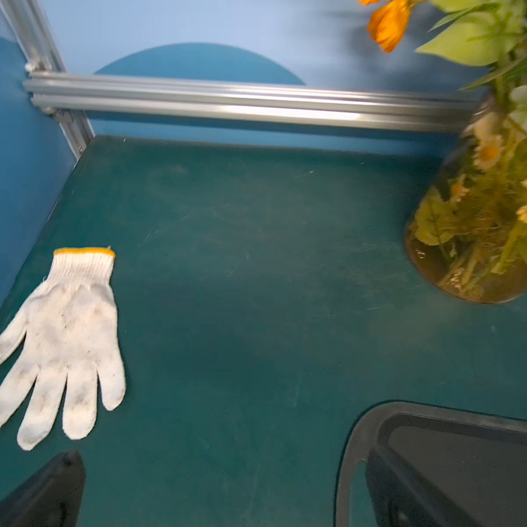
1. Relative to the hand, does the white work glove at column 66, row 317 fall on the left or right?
Left.
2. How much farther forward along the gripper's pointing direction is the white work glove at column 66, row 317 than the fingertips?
20.6 centimetres.
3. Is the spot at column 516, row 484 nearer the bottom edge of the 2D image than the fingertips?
Yes.
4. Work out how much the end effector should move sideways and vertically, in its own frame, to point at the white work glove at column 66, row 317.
17.3 centimetres left, then 8.7 centimetres down.
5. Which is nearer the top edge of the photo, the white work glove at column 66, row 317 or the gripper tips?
The white work glove at column 66, row 317.
